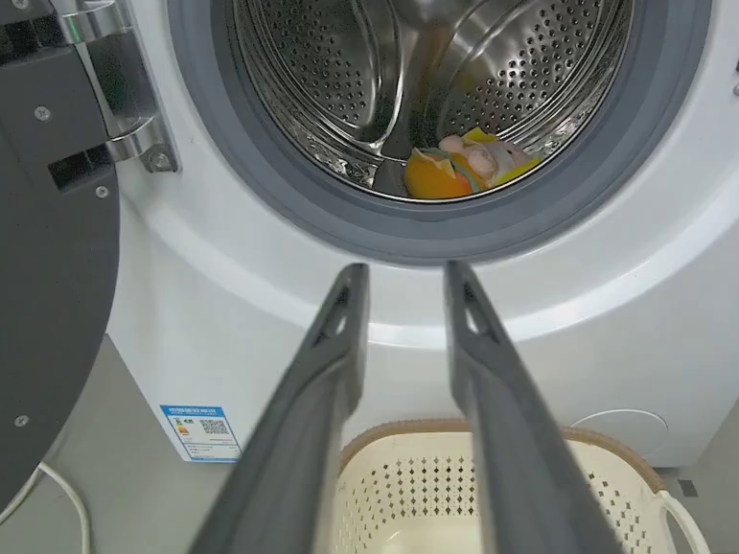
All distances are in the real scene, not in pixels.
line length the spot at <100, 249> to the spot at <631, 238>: 39 cm.
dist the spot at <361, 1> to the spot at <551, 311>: 49 cm.
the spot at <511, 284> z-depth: 40 cm.
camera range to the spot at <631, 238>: 35 cm.
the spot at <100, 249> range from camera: 33 cm.
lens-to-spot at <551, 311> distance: 40 cm.
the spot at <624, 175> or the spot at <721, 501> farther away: The spot at <721, 501>.
